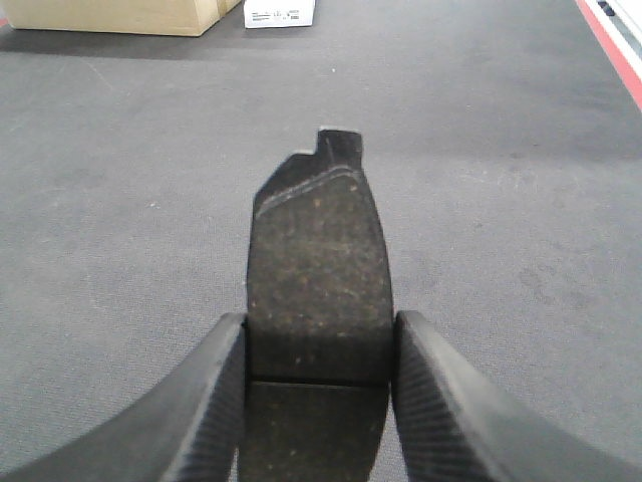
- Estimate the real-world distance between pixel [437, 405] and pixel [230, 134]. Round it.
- About 66 cm
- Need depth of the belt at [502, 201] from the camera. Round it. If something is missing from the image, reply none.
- About 56 cm
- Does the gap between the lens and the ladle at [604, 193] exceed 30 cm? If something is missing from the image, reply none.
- none
